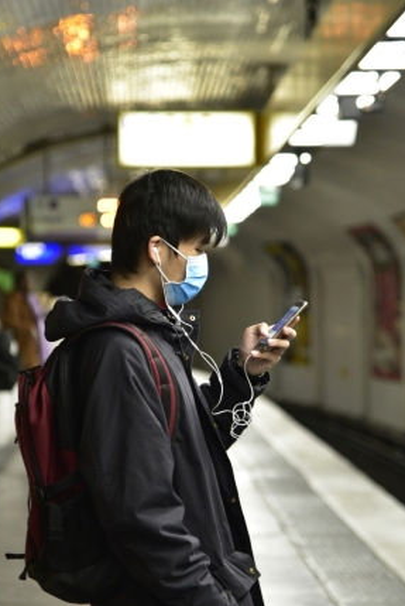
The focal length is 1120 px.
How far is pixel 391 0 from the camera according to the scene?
16.7 feet

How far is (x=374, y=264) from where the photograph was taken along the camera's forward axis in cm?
1936

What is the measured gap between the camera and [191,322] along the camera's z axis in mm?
2398

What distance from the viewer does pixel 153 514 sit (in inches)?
79.9

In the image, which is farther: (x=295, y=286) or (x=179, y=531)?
(x=295, y=286)

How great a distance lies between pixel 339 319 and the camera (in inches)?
859

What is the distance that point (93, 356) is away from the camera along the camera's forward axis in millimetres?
2156

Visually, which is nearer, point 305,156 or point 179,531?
point 179,531

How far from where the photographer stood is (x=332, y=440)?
20.2 meters

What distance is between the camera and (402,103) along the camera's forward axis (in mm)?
10817

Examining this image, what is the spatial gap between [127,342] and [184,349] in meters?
0.23

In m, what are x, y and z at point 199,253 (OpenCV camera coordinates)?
(-0.01, -0.10, 2.32)

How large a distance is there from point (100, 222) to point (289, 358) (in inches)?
444

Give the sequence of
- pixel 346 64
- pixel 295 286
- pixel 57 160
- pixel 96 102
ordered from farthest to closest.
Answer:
1. pixel 295 286
2. pixel 57 160
3. pixel 96 102
4. pixel 346 64

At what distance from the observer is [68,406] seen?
86.8 inches

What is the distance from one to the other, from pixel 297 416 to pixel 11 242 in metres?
9.70

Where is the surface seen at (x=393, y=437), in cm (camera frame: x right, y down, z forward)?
(298, 210, 1749)

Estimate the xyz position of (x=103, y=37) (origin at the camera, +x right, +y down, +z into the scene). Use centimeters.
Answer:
(-82, -220, 936)

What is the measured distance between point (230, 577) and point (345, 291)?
19.4m

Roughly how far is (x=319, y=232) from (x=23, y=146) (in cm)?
845

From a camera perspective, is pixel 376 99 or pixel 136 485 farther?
pixel 376 99

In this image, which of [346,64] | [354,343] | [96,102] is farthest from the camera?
[354,343]

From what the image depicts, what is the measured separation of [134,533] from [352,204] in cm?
1558
